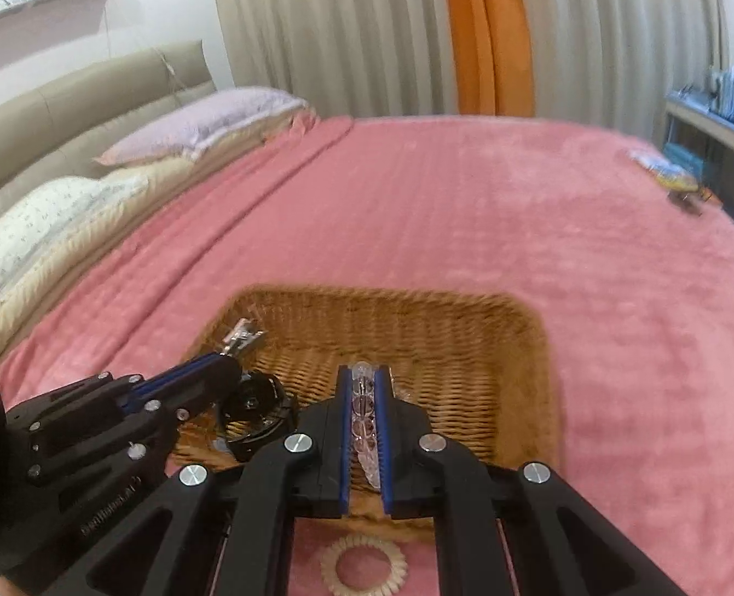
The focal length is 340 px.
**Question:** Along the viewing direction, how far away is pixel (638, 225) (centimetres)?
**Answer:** 41.6 centimetres

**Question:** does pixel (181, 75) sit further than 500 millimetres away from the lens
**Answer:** yes

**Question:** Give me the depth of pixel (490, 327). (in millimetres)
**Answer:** 263 millimetres

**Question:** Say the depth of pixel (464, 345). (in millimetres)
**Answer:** 277 millimetres

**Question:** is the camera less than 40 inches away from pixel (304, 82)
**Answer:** no

